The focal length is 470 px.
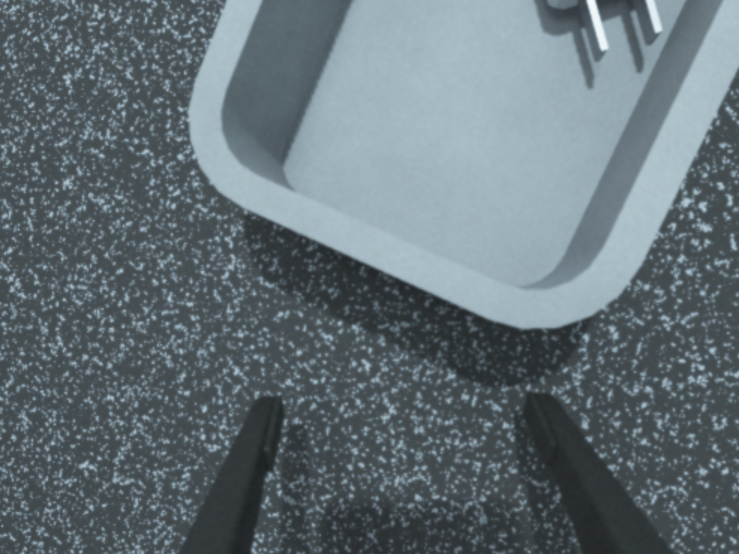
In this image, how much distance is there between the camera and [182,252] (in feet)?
0.497

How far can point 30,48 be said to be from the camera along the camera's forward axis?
0.532 ft

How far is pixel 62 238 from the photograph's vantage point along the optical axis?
0.160 meters

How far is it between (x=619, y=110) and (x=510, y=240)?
44mm

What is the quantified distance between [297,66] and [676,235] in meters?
0.112

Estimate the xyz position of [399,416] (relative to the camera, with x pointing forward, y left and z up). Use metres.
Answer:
(0.138, -0.009, -0.042)

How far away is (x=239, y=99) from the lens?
112 millimetres

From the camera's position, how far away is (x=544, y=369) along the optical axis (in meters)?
0.130

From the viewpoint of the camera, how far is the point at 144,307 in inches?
6.06

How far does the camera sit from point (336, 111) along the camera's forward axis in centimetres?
13.9

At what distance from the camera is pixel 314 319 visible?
143 mm

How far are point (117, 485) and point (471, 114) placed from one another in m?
0.161

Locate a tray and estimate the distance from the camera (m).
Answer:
(472,104), 0.131 m

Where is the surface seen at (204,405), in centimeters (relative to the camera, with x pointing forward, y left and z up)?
(15.0, 5.2, -4.1)
